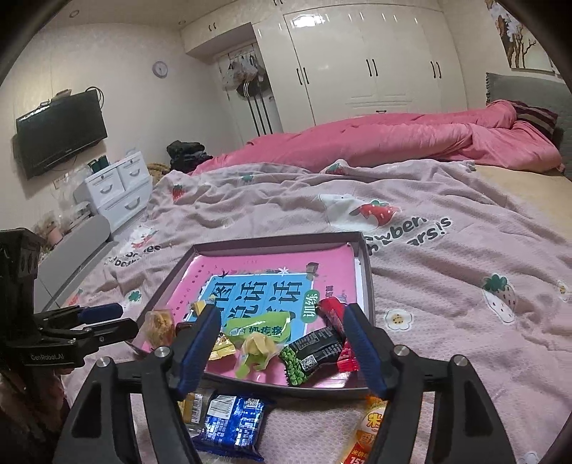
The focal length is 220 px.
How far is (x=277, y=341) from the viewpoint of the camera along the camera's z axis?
0.224m

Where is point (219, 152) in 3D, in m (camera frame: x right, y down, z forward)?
(-0.909, -1.384, 2.819)

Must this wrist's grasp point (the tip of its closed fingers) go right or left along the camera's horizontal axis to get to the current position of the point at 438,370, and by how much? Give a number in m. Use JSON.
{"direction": "right", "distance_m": 0.056}

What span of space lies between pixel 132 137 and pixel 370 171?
2073 millimetres

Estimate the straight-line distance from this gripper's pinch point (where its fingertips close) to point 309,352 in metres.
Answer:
0.079

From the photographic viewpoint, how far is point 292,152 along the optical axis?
667mm

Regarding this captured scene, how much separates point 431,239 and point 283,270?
223mm

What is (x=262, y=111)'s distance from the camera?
2789 millimetres

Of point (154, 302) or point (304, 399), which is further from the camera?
point (154, 302)

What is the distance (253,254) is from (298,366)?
0.743ft

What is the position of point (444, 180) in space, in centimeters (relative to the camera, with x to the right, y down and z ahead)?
(36.4, -15.7, 37.9)

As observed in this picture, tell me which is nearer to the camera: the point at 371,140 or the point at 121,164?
the point at 371,140

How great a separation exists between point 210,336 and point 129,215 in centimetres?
157.0

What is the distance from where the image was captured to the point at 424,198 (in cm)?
36.1

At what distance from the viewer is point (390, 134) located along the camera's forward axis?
60.2 cm

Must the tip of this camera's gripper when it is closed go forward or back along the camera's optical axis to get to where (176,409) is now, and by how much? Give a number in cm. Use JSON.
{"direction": "back", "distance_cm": 8.3}

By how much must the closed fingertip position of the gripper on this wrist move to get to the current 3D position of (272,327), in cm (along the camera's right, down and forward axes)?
(-1.3, 5.1, 10.9)

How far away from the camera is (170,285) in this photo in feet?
1.076

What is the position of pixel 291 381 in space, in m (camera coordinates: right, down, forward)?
(0.007, 0.117, 0.171)

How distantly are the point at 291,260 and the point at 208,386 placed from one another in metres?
0.214

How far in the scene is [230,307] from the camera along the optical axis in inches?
11.16

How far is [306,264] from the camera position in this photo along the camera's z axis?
32.1 cm

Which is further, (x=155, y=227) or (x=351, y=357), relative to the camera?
(x=155, y=227)

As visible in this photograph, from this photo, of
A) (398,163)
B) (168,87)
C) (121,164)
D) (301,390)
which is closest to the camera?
(301,390)

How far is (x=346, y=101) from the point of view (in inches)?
78.04

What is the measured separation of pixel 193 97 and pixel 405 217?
9.964 feet

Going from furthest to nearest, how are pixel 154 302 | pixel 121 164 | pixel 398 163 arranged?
1. pixel 121 164
2. pixel 398 163
3. pixel 154 302
